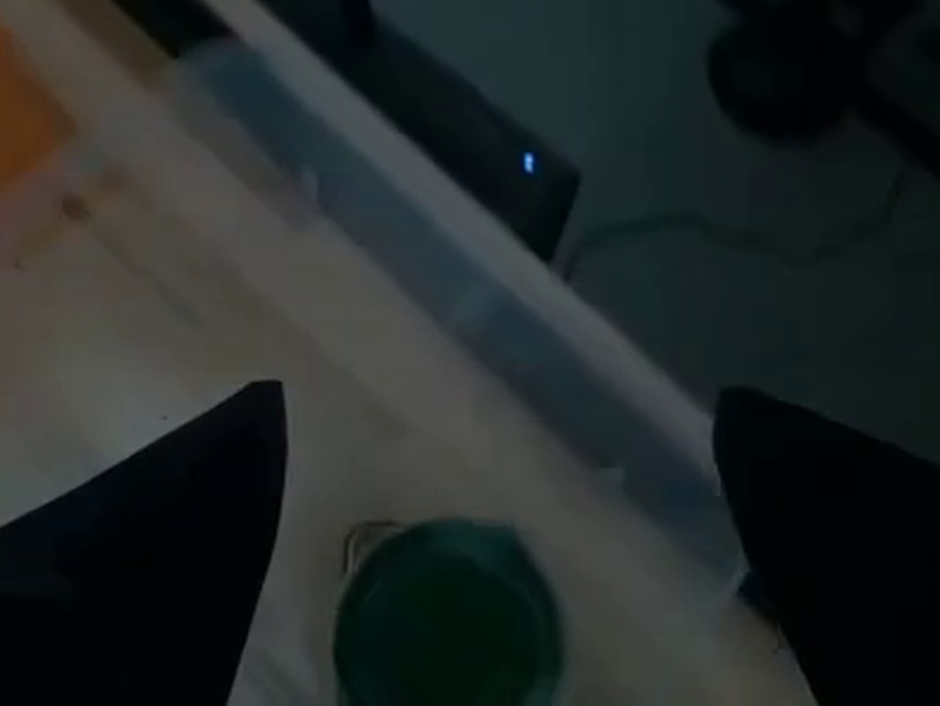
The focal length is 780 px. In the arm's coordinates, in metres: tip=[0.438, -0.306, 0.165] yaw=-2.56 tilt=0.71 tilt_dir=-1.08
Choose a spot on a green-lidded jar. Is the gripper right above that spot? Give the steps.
Green-lidded jar: pixel (447, 633)
Where the gripper would land: (436, 502)
Offset right in the picture: about -0.006 m
Offset up in the picture: about -0.032 m
Picture right, in the arm's axes = (cos(yaw), sin(yaw)) = (cos(-2.56), sin(-2.56)) = (-0.836, -0.549)
Picture up, in the arm's axes = (-sin(yaw), cos(yaw)) = (0.549, -0.836)
Move = offset right * picture right + offset up * picture up = -0.006 * (-0.836, -0.549) + (-0.032) * (0.549, -0.836) = (-0.013, 0.030) m
Target = tip + move = (0.438, -0.306) + (-0.013, 0.030) = (0.425, -0.276) m
Distance to move = sqrt((-0.013)^2 + 0.030^2) = 0.033 m
Lined up (within 0.02 m)? 0.033 >= 0.02, so no
